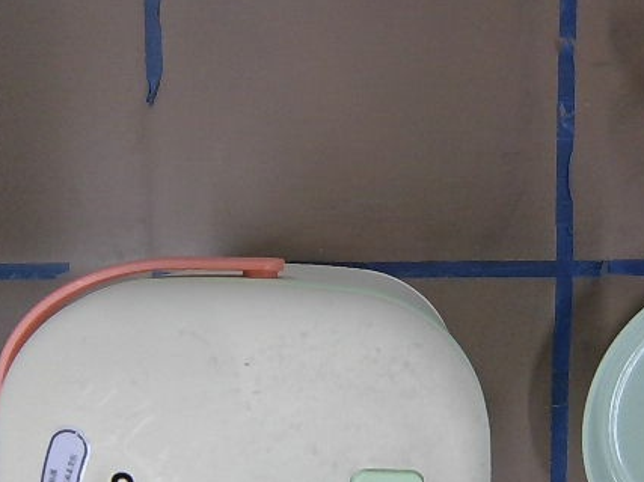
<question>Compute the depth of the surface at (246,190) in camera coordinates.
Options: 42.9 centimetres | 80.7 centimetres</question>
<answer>42.9 centimetres</answer>
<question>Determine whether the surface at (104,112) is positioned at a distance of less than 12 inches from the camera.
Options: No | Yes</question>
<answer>No</answer>
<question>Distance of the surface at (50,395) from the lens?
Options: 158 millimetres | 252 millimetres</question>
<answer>252 millimetres</answer>
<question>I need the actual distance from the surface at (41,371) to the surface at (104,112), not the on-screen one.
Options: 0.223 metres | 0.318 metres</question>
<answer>0.223 metres</answer>
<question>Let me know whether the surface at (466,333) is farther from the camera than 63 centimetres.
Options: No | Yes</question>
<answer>No</answer>
